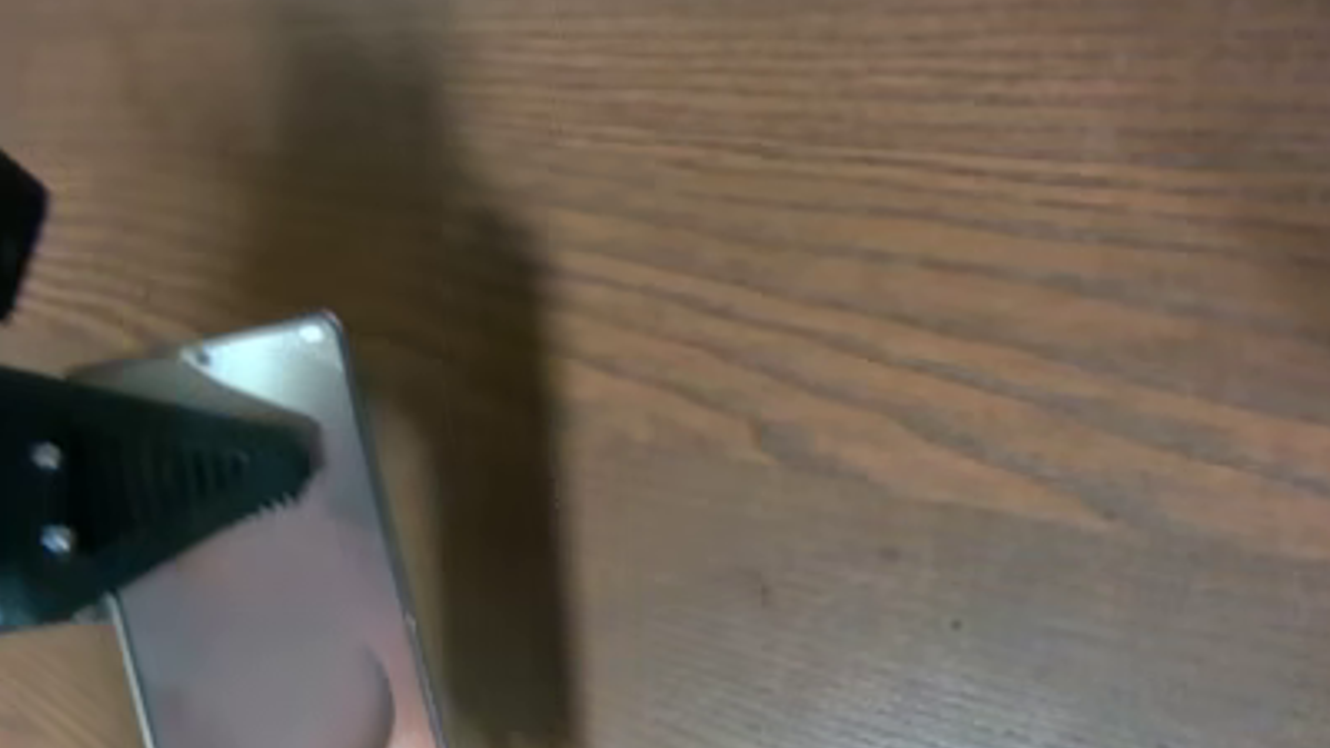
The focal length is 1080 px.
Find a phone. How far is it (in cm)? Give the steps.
Position in the image: (267, 626)
Edges: (128, 662), (408, 592)
Apparent size = √((408 − 128)² + (662 − 592)²) = 289 px
True size ≈ 7.8 cm
Depth = focal length × true size / apparent size = 1080 × 7.8 / 289 = 29.1 cm
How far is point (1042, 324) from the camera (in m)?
0.28
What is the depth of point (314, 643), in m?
0.29
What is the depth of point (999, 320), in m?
0.28
